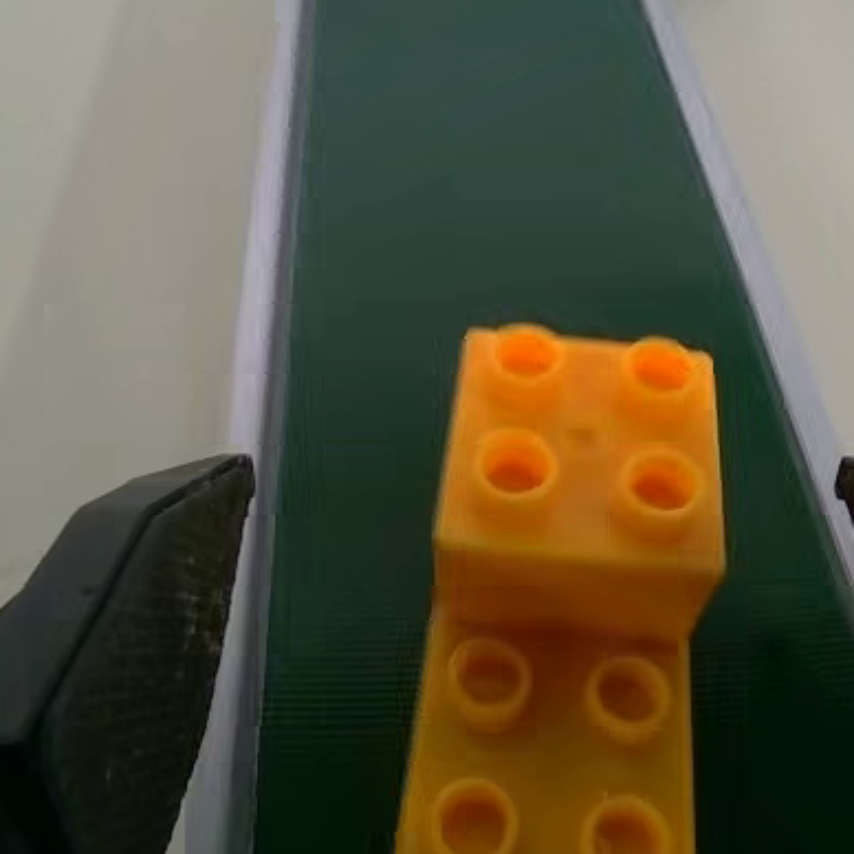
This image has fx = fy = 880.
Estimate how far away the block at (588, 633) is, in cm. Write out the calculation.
True size ≈ 2.6 cm
Edge pixels: (431, 618), (687, 644)
Apparent size = √((687 - 431)² + (644 - 618)²) = 257 px
Depth = focal length · true size / apparent size = 880 · 2.6 / 257 = 8.9 cm
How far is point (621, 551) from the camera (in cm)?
8.0
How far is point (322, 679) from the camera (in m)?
0.097
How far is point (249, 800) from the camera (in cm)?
9.0
